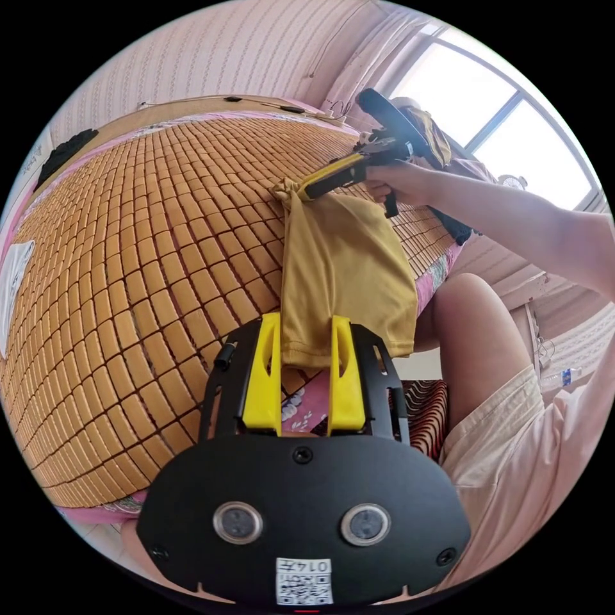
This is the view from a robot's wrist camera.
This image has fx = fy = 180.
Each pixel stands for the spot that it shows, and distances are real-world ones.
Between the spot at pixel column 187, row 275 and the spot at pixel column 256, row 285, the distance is 9cm.
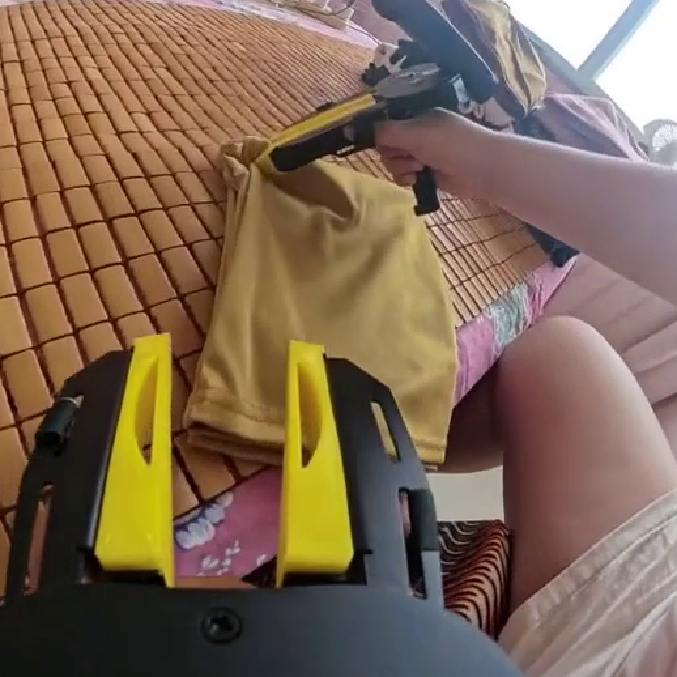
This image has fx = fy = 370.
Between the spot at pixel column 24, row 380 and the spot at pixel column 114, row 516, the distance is 17cm.
